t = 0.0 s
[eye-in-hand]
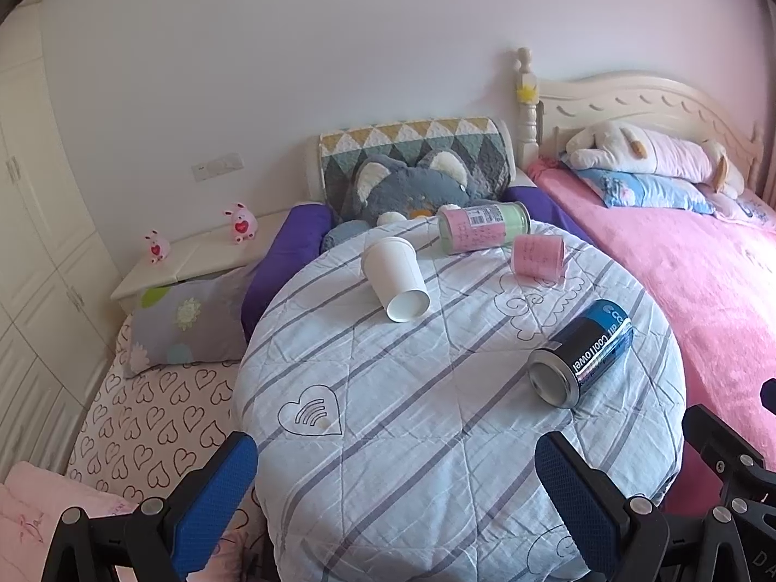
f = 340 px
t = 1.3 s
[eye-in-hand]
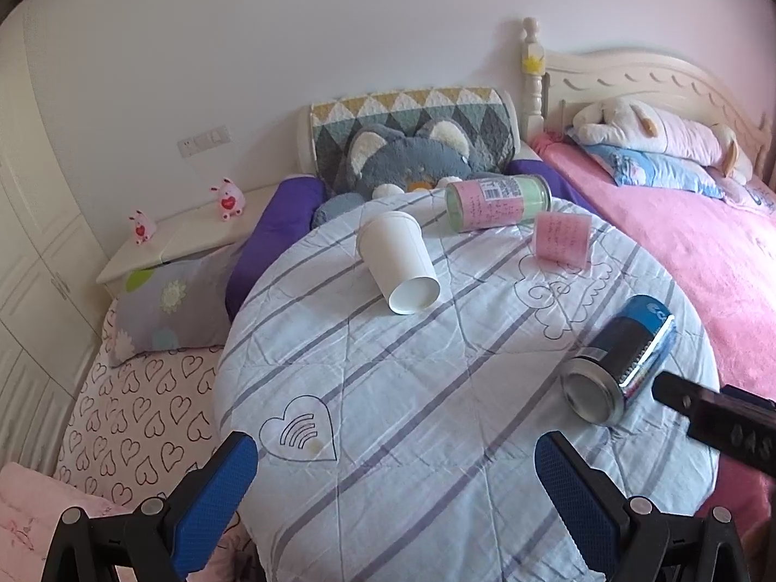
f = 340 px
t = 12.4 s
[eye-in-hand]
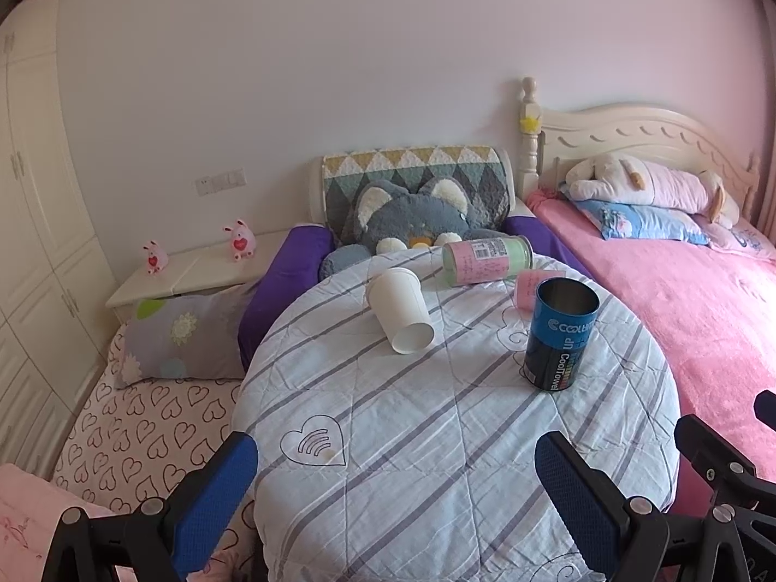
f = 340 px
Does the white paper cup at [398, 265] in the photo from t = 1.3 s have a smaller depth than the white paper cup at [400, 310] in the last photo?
yes
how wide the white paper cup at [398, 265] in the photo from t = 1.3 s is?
6.0 centimetres
